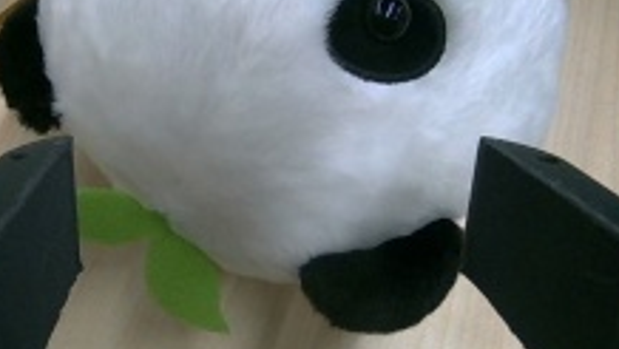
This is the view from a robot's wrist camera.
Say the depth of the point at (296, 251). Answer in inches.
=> about 5.6 in
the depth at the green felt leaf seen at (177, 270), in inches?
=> about 7.4 in
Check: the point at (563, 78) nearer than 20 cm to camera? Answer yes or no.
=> no
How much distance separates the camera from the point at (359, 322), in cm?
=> about 14.6 cm
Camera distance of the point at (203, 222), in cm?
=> about 14.5 cm
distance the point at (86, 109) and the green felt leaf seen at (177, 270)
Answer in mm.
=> about 68 mm
